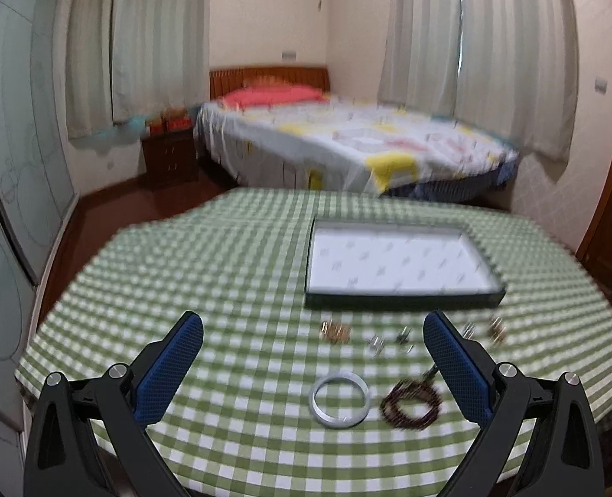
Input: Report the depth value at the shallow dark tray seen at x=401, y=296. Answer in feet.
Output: 1.2
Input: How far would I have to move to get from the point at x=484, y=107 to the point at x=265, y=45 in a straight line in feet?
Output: 7.1
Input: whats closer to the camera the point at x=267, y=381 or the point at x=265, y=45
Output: point at x=267, y=381
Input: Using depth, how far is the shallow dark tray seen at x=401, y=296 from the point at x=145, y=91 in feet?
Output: 8.1
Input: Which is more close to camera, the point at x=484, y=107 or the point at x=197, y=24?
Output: point at x=484, y=107
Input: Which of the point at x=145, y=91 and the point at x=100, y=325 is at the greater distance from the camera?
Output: point at x=145, y=91
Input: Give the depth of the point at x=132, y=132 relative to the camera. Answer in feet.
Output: 6.1
